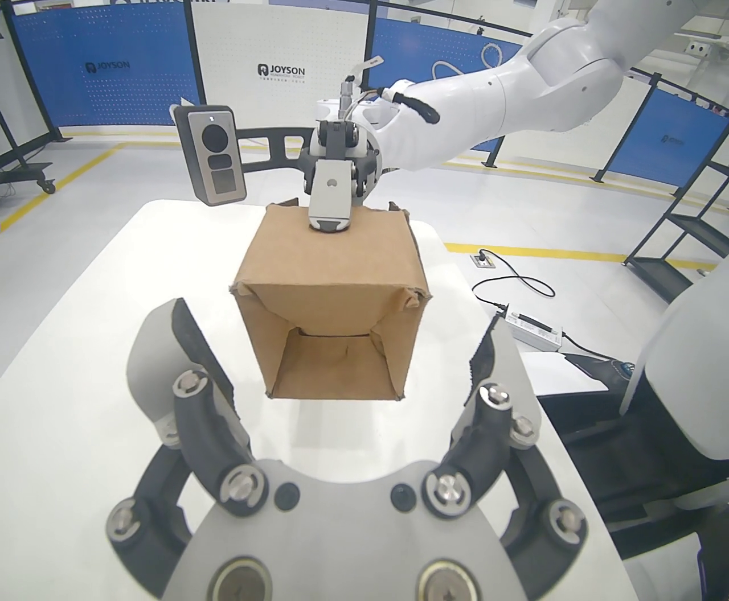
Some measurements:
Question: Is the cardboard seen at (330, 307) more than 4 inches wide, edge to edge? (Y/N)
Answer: N

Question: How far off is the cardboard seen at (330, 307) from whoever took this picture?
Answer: 11.9 centimetres

